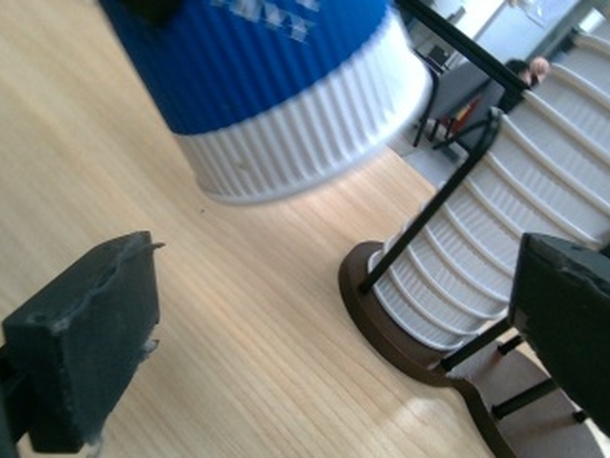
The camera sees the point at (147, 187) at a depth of 22.5 cm.
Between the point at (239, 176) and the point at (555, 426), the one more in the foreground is the point at (239, 176).
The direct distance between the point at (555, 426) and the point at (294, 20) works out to 28.8 cm.
